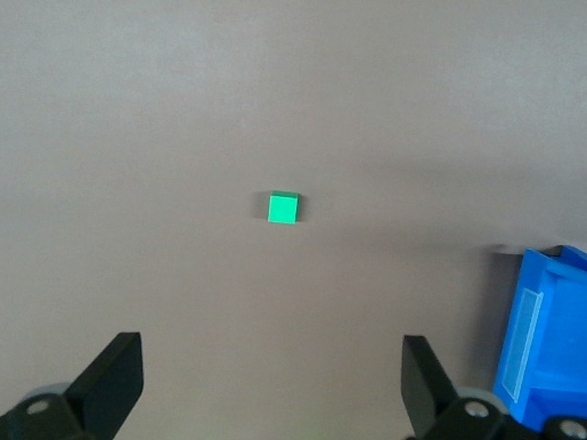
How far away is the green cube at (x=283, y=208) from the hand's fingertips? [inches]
It measures 16 in.

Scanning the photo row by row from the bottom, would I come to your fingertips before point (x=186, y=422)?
No.

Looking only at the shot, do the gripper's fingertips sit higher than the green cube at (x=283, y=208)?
No.

